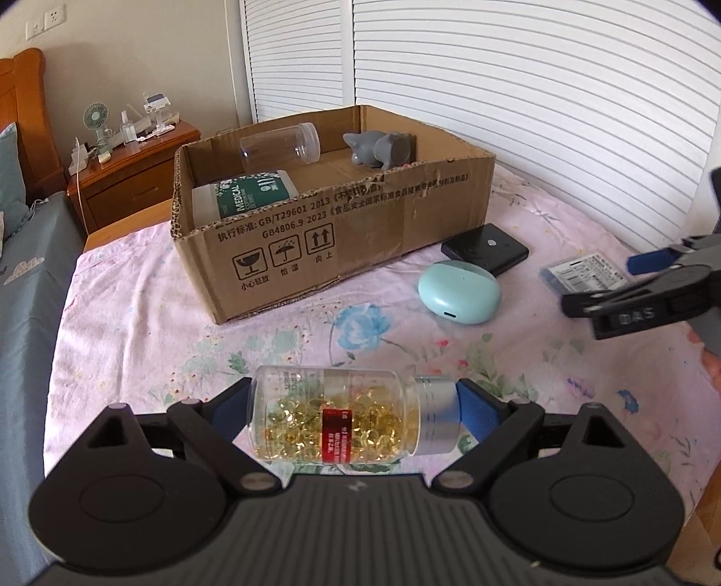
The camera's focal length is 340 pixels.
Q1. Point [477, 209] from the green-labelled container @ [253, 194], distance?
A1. about 18.7 centimetres

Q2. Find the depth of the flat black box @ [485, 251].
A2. about 25.9 centimetres

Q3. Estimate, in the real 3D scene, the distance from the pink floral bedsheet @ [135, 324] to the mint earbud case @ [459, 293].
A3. about 24.5 centimetres

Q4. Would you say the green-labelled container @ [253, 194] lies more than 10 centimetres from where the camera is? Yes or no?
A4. yes

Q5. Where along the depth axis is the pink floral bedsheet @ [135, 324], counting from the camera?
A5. about 22.6 centimetres

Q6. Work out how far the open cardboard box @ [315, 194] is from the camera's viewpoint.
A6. about 19.2 centimetres

